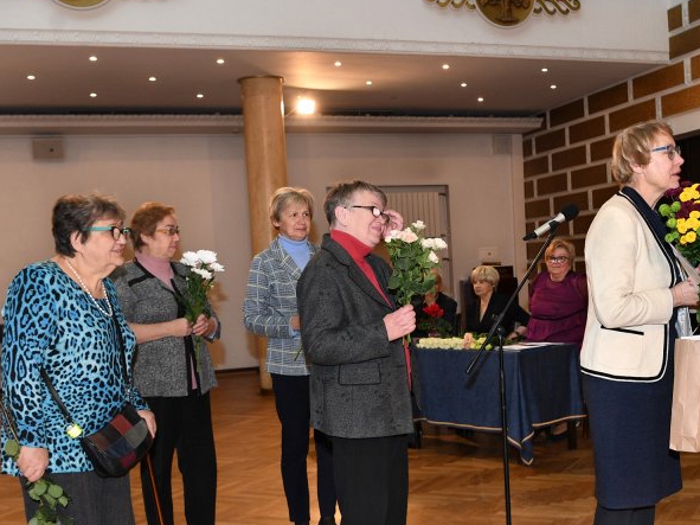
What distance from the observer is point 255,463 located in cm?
647

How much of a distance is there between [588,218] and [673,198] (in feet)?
27.8

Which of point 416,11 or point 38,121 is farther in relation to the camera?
point 38,121

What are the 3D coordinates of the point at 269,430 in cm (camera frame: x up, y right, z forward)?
(-149, -71, 789)

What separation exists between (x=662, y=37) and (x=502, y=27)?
1.91 m

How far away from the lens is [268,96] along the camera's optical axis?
9.97m

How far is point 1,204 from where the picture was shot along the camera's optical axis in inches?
478

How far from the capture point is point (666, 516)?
4.39m

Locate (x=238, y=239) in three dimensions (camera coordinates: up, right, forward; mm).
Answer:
(313, -1569, 12871)

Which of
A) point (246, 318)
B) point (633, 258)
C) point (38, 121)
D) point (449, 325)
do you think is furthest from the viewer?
point (38, 121)

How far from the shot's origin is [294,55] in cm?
902

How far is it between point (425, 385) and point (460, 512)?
64.7 inches

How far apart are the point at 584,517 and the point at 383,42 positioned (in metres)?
5.76

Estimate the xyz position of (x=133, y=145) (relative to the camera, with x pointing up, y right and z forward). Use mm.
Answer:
(1590, -2939, 12538)

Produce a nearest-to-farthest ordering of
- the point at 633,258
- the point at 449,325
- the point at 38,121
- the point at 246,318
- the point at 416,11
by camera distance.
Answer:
the point at 633,258, the point at 246,318, the point at 449,325, the point at 416,11, the point at 38,121

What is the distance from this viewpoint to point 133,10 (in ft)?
27.2

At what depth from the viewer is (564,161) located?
1230 centimetres

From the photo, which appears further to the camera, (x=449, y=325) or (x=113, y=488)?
(x=449, y=325)

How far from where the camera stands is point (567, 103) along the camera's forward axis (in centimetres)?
1214

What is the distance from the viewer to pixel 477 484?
5.45 meters

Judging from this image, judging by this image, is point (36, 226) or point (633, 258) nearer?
point (633, 258)

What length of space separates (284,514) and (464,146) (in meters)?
9.47

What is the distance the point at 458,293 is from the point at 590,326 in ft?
35.6
